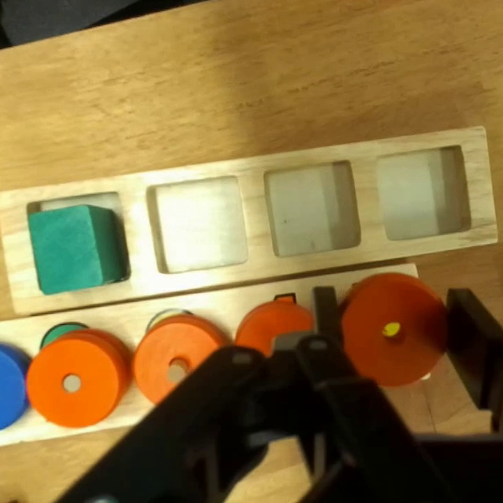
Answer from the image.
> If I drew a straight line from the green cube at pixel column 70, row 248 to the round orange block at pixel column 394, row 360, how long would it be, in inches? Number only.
5.0
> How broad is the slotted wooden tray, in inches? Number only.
2.1
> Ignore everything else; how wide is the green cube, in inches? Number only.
1.4
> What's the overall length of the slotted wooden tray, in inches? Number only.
8.3
